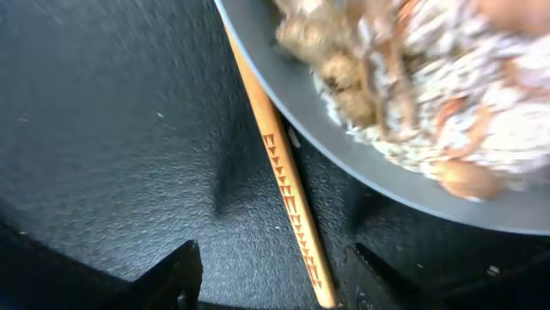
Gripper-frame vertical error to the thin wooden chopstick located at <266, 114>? Move 0.046 m up.
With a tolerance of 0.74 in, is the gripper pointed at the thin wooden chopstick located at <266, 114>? no
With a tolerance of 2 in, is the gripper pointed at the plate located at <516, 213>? no
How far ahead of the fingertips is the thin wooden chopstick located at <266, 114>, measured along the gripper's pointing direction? I'd say 0.014 m.
